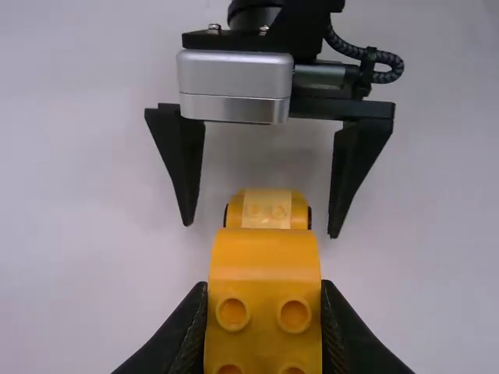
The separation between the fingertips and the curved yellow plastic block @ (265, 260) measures 1.5 cm.
